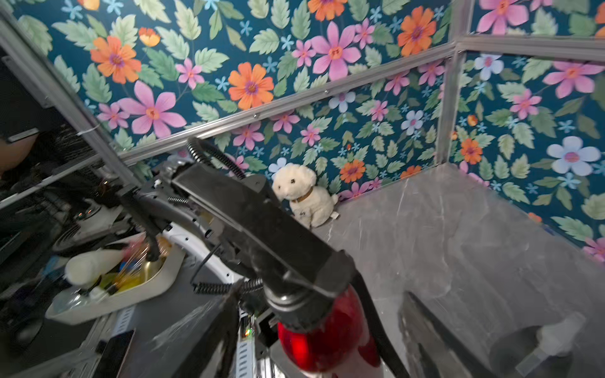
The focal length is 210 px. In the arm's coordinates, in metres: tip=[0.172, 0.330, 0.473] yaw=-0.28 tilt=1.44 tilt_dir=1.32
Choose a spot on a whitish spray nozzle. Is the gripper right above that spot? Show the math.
Whitish spray nozzle: pixel (556, 330)
Going straight down, the gripper lands: below the image
Gap right in the image ~ 0.258 m
Gap up in the image ~ 0.076 m
Image right, in the arm's axes = (cos(yaw), sin(yaw)) = (cos(-0.28), sin(-0.28)) = (0.961, -0.276)
Image up, in the arm's axes = (-sin(yaw), cos(yaw)) = (0.276, 0.961)
Move = gap right * image right + gap up * image up = 0.258 * (0.961, -0.276) + 0.076 * (0.276, 0.961) = (0.269, 0.002) m
New position = tip + move = (0.172, 0.330) + (0.269, 0.002) = (0.441, 0.332) m
Length of the move = sqrt(0.269**2 + 0.002**2) = 0.269 m
Lined up (within 0.02 m)? 0.269 >= 0.02, so no
